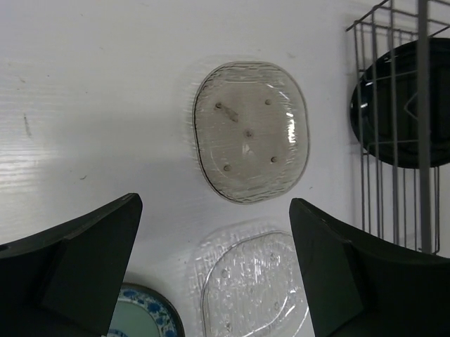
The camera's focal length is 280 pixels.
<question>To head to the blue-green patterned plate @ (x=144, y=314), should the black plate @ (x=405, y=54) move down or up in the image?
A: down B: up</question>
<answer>A</answer>
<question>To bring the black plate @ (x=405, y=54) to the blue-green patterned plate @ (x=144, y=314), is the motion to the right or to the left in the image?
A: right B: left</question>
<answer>B</answer>
